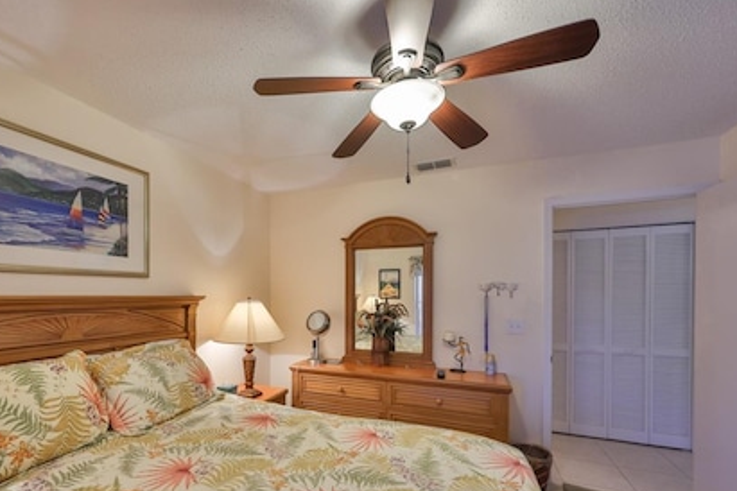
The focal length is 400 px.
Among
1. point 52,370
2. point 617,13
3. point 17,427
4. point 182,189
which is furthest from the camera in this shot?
point 182,189

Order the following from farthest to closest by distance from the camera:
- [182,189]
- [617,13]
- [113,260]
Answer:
[182,189], [113,260], [617,13]

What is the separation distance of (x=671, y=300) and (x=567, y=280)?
793 mm

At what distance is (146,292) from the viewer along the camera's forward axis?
2.28 m

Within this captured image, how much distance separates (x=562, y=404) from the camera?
3973 mm

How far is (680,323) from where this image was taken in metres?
3.78

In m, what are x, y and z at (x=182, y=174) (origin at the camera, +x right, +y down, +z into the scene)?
(-1.30, -0.47, 2.66)

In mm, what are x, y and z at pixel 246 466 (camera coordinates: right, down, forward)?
(-441, 797, 1285)

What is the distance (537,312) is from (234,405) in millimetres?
2213

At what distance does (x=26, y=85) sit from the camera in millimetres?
1752

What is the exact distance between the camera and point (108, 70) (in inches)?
69.8

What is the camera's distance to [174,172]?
2.60 m

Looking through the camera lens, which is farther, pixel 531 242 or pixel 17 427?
pixel 531 242

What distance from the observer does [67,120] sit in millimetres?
1927

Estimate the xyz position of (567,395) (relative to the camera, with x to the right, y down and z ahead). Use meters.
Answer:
(1.87, 1.49, 3.97)

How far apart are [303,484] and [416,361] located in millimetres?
2065

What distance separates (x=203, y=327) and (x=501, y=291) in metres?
2.24

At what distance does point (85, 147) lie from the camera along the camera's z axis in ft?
6.56

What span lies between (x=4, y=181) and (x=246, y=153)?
1.45 m

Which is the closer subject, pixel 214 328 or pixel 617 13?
pixel 617 13

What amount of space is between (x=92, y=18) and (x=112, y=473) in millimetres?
1643

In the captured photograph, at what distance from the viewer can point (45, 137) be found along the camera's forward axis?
1.79 metres

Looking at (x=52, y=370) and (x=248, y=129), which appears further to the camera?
(x=248, y=129)
